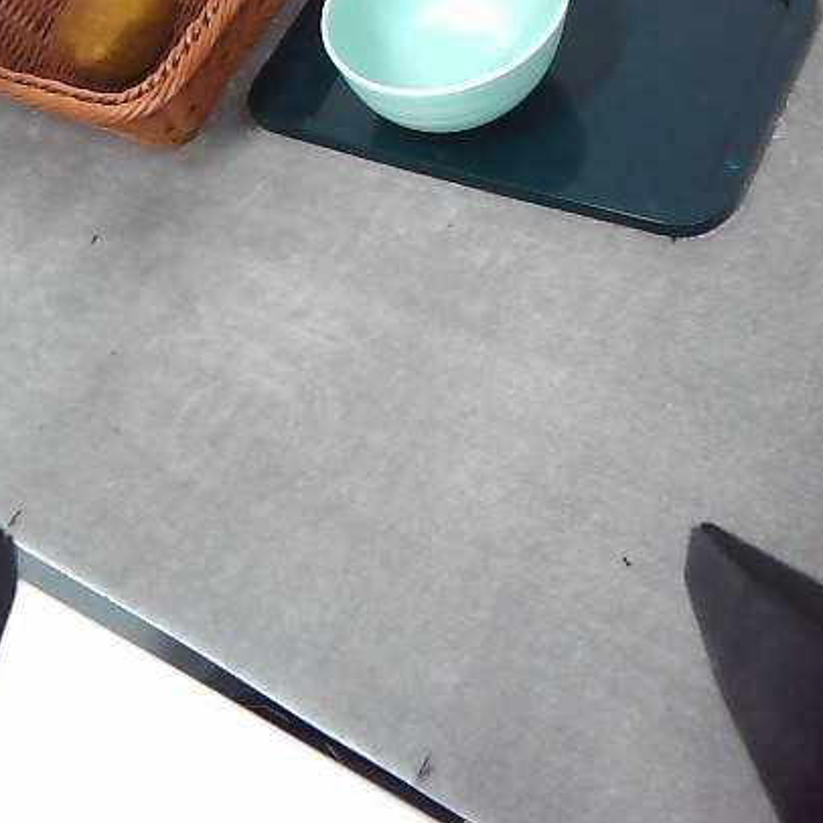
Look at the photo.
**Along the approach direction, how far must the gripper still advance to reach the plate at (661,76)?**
14.3 inches

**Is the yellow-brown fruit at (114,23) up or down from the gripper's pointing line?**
up

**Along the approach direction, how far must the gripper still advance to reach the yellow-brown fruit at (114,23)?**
16.6 inches

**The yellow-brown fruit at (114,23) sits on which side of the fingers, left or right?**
left

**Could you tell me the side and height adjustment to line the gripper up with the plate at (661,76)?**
6.0 inches right, 1.1 inches up

